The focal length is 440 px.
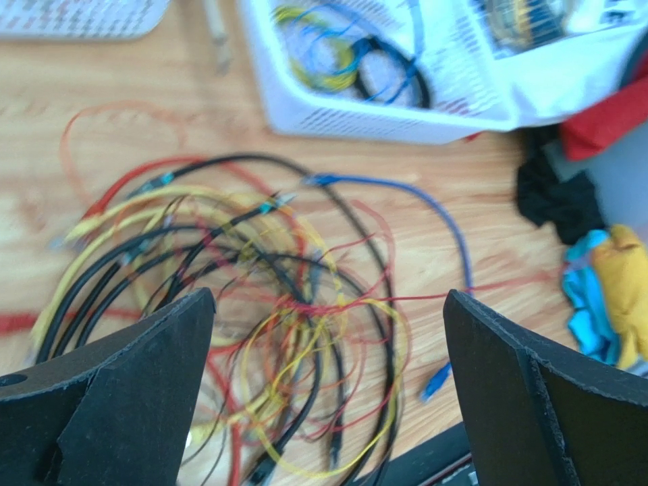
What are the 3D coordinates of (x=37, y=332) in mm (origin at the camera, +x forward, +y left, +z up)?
(312, 204, -64)

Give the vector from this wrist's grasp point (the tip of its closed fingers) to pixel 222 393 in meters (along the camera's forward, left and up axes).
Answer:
(0.209, 0.085, -0.103)

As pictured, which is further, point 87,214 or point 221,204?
point 221,204

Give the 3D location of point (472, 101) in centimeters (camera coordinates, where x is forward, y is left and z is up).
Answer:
(59.8, -20.4, 19.4)

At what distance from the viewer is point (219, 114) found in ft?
1.514

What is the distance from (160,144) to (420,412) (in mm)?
370

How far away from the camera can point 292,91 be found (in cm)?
37.9

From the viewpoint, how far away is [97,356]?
88 millimetres

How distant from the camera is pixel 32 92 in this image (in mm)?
375

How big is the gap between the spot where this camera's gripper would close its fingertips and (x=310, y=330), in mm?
271

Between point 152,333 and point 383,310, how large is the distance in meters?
0.388

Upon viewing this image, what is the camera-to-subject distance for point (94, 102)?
1.308ft

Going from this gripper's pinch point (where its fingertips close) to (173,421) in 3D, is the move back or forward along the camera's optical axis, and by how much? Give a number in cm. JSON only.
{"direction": "back", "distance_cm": 3.8}

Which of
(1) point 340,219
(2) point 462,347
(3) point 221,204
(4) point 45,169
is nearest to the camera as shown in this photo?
(2) point 462,347

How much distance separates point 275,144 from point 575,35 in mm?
434

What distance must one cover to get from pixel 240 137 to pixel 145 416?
1.314 ft

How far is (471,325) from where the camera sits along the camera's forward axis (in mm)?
120

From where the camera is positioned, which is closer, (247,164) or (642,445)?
(642,445)

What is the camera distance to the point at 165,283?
362 mm

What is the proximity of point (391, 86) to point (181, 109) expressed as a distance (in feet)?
1.000

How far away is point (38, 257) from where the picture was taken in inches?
13.05

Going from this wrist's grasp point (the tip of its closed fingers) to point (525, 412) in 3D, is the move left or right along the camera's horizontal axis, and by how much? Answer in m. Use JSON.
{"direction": "right", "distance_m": 0.039}

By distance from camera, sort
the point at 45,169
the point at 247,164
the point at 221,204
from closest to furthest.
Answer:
the point at 45,169 < the point at 221,204 < the point at 247,164

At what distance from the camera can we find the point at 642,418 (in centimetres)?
5.4

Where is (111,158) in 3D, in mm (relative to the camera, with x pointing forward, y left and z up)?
(387, 187, 74)

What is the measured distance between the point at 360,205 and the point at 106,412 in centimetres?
44.6

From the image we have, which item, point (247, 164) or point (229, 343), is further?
point (247, 164)
